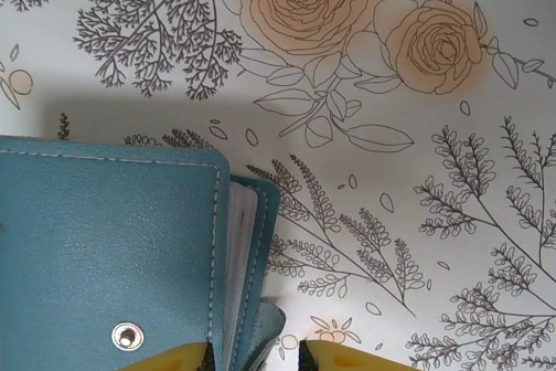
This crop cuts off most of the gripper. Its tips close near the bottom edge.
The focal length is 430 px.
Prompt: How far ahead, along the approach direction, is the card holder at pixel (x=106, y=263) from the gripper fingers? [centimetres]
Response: Roughly 2.6 centimetres.

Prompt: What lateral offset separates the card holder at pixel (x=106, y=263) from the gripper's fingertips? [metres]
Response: Maybe 0.039 metres to the left.

